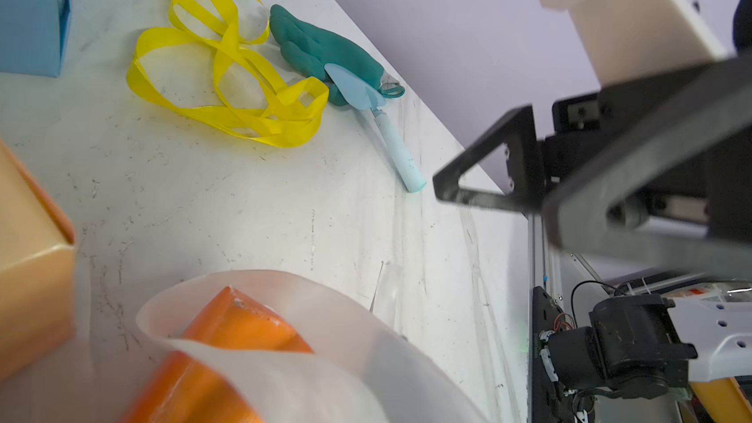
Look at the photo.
Query: Along the gripper's pointing direction, would the pale blue trowel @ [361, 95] lie beyond a 60 cm advance? True or false?
Result: False.
Query: Could you tell me how far to the left or right the pale blue trowel is from the fingers?
Result: That's 4.2 cm to the left.
Query: Does the robot need to move its hand up or down, as its camera sees things, to point at the pale blue trowel?
Result: The gripper should go up.
